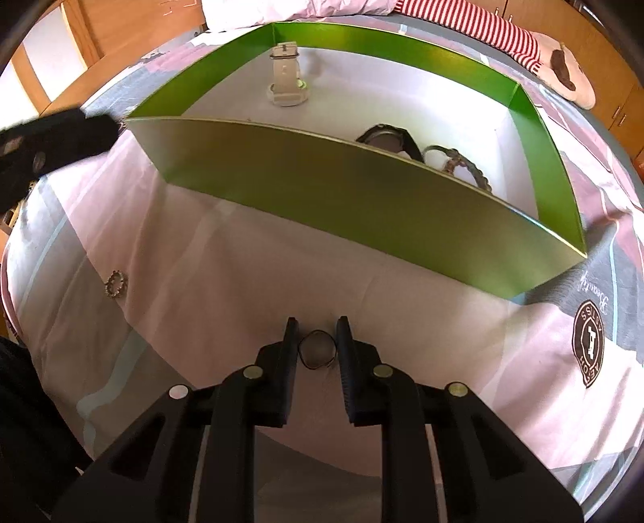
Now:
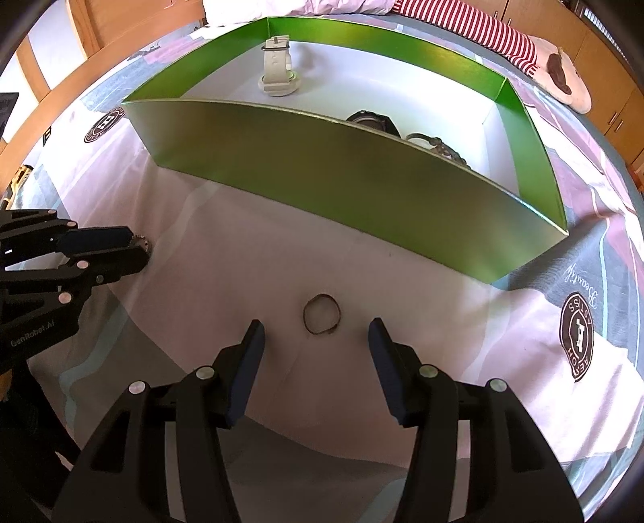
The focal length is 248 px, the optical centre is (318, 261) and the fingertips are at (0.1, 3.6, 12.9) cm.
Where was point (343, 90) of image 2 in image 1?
[355, 98]
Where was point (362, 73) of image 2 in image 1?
[372, 79]
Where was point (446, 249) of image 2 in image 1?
[465, 268]
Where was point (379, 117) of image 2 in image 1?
[397, 130]
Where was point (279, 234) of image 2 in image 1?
[303, 259]
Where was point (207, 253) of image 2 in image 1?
[227, 281]
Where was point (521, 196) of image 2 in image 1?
[539, 212]
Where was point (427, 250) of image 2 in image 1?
[448, 270]
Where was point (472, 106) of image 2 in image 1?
[484, 112]
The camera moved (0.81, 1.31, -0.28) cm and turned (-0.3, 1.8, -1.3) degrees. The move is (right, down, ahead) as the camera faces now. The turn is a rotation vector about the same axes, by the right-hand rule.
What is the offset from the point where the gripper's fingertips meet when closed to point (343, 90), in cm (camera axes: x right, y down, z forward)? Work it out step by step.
Match in image 1: (355, 98)
Lens distortion: too large to triangulate
Depth by eye ~ 20.8 cm
Right of the camera ~ 2.6 cm
Down from the camera ~ -17.5 cm
From the fingertips = (right, down, depth) - fingertips = (2.6, -17.5, 20.8) - (0.1, 3.6, 12.9) = (2.5, -21.1, 7.9) cm
Between the fingers? no
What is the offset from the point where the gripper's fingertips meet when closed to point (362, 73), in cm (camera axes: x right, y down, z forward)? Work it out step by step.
Match in image 1: (372, 79)
Lens distortion: too large to triangulate
Depth by eye ~ 21.2 cm
Right of the camera ~ 4.9 cm
Down from the camera ~ -20.8 cm
From the fingertips = (right, down, depth) - fingertips = (4.9, -20.8, 21.2) - (0.1, 3.6, 12.9) = (4.8, -24.4, 8.3) cm
Between the fingers? no
